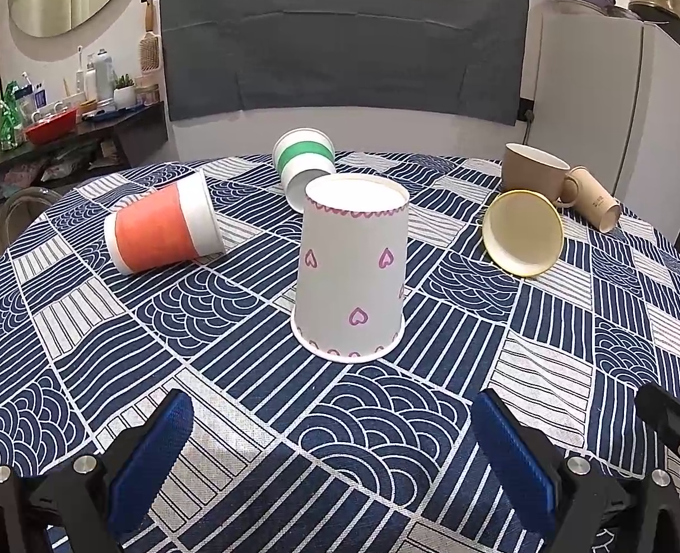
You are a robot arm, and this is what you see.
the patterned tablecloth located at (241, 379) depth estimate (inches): 7
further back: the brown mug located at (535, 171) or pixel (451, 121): pixel (451, 121)
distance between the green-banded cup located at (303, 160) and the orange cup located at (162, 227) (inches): 6
